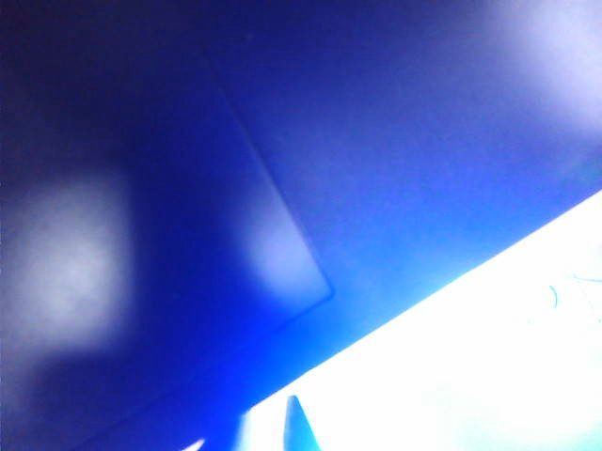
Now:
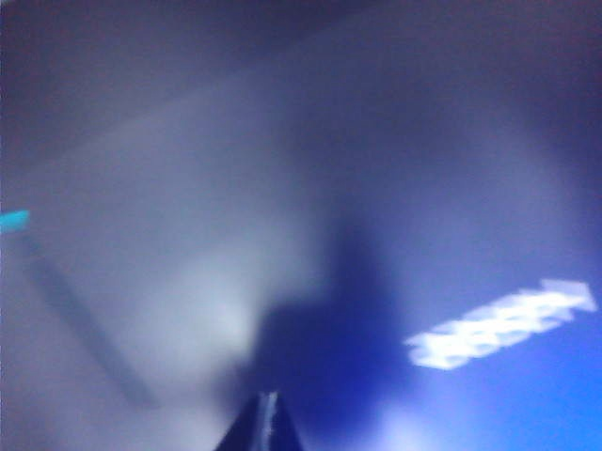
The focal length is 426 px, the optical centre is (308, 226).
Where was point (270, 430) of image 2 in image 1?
on the gripper
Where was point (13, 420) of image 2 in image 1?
out of view
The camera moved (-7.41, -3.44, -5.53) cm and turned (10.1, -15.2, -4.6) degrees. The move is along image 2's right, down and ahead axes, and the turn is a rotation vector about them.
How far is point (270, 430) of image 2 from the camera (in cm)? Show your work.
Match in image 1: it moves with the camera, so can't triangulate
Depth ≈ 8.2 cm
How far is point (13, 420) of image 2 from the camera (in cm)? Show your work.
Match in image 1: out of view, so can't triangulate
Depth ≈ 14.5 cm
